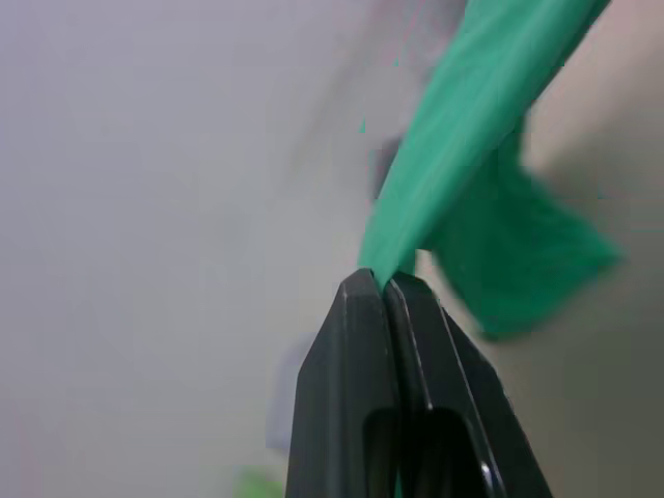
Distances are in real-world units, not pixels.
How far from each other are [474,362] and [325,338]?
0.96 inches

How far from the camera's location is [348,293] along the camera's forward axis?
0.075 m

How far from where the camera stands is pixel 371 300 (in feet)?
0.239

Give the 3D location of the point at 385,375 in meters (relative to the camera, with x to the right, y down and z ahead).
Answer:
(0.008, 0.019, 0.060)

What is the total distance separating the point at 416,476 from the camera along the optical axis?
62mm

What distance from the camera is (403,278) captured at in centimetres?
8.1

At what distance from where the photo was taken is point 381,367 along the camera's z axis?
0.200ft

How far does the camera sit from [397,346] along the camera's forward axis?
6.7cm

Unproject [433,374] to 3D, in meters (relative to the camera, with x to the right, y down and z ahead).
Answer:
(0.015, 0.019, 0.060)

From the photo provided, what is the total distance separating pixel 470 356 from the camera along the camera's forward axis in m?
0.066

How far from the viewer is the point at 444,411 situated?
5.7 cm

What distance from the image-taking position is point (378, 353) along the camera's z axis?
0.206 feet

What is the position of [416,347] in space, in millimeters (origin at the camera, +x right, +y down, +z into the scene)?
(13, 15, 63)
